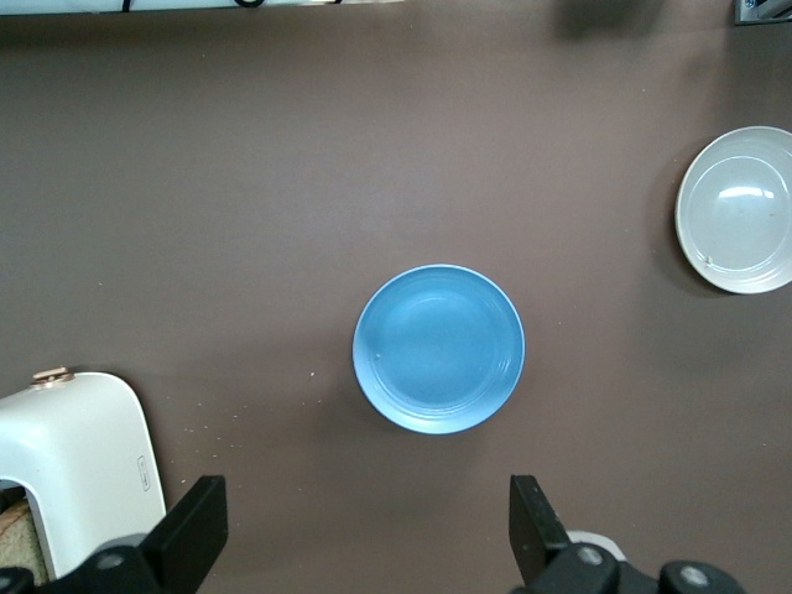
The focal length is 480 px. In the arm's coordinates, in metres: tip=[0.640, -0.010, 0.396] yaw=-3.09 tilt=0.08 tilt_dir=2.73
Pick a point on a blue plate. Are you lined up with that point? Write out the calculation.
Blue plate: pixel (438, 349)
Spot straight below the gripper: (368, 316)
Error right in the image ~ 0.081 m
Error up in the image ~ -0.044 m
Image right, in the arm's axes = (cos(yaw), sin(yaw)) = (cos(-3.09), sin(-3.09)) = (-0.999, -0.052)
Image up, in the arm's axes = (-sin(yaw), cos(yaw)) = (0.052, -0.999)
Move = error right * image right + error up * image up = 0.081 * (-0.999, -0.052) + (-0.044) * (0.052, -0.999) = (-0.083, 0.040) m
New position = tip + move = (0.640, -0.010) + (-0.083, 0.040) = (0.557, 0.030) m
Distance to move = sqrt((-0.083)**2 + 0.040**2) = 0.092 m
Lined up (within 0.02 m)? 0.092 >= 0.02, so no
